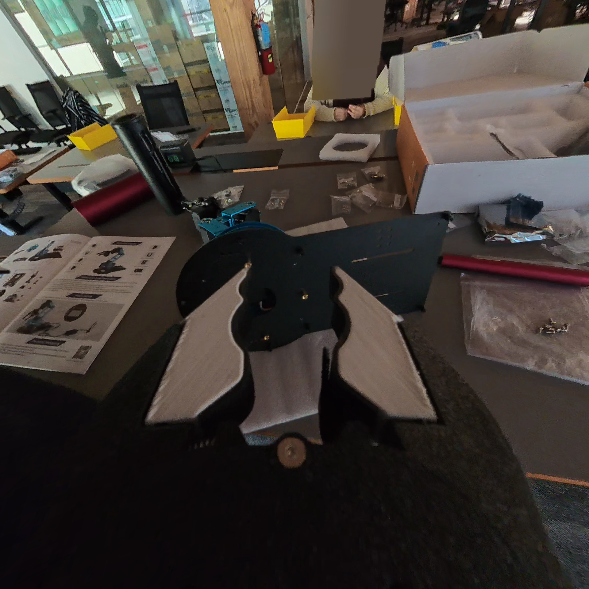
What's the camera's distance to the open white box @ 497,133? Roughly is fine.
I'd estimate 399 mm.
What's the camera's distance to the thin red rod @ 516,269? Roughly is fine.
I'd estimate 318 mm.
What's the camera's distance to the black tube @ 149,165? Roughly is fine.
I'd estimate 475 mm.
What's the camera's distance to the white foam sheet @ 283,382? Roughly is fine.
I'd estimate 284 mm.
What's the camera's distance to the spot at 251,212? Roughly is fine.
I'd estimate 427 mm.
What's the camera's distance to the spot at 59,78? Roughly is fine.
I'd estimate 3742 mm.
